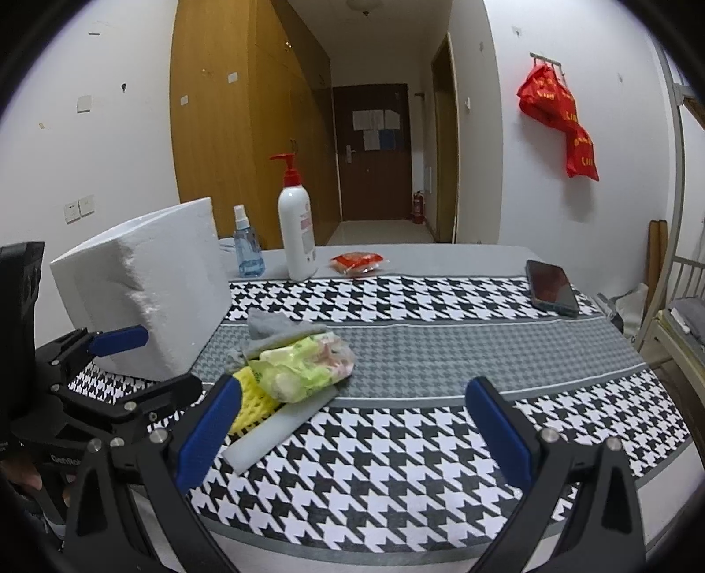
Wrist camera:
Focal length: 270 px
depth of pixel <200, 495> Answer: 13cm
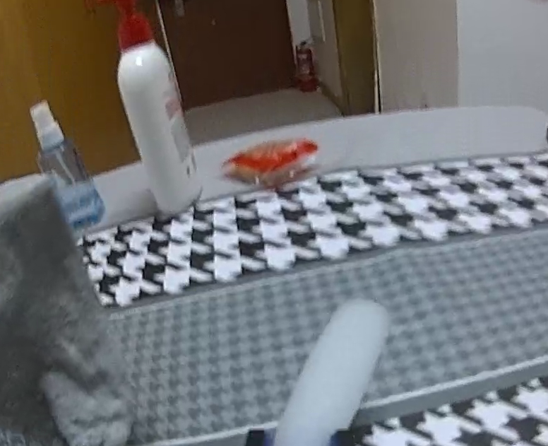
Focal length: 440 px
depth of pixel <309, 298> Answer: 25cm
